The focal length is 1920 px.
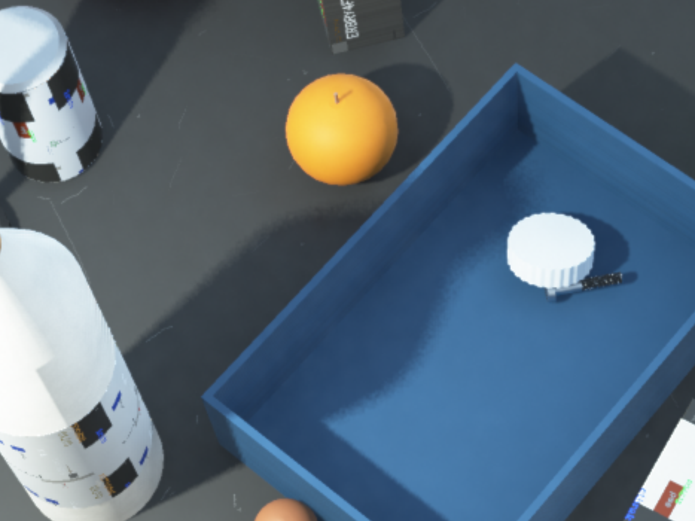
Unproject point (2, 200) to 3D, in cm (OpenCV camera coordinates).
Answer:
(-23.5, -4.1, 131.3)

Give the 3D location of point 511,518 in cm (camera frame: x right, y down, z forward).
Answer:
(10.0, 15.8, 117.3)

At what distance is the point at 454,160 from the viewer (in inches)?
48.77

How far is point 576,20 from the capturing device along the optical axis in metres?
1.339

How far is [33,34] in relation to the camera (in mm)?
1224

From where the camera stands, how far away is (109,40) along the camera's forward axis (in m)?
1.366

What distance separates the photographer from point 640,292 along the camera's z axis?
1235 mm

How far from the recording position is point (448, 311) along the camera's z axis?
4.071 ft

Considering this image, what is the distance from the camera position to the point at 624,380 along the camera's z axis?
1.208 metres

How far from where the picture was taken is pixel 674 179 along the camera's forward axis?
1.193 m

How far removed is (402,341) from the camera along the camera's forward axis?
4.049ft
